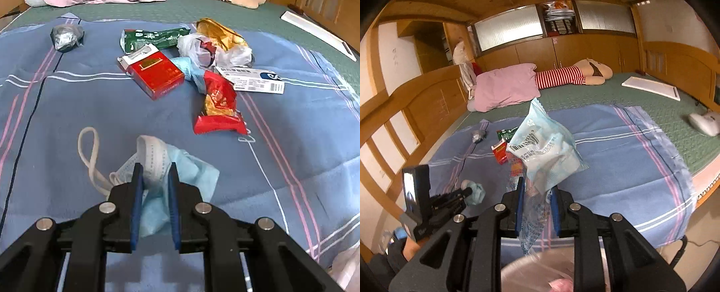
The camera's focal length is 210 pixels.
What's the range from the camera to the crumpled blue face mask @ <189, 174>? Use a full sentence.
From where the picture was taken, the crumpled blue face mask @ <189, 174> is about 13.1 cm away.
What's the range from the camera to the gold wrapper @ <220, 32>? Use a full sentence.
From where the picture was taken, the gold wrapper @ <220, 32> is about 30.5 cm away.
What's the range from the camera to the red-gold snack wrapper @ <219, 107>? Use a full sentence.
From where the picture was taken, the red-gold snack wrapper @ <219, 107> is about 25.4 cm away.
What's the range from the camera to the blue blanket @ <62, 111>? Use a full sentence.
From where the picture was taken, the blue blanket @ <62, 111> is about 23.4 cm away.
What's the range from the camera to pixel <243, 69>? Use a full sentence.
From where the picture was taken, pixel <243, 69> is about 32.8 cm away.
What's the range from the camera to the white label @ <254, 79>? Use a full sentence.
From where the picture was taken, the white label @ <254, 79> is about 31.4 cm away.
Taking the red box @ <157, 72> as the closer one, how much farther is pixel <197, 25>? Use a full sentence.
Pixel <197, 25> sits deeper in the scene than the red box @ <157, 72>, by 5.9 cm.
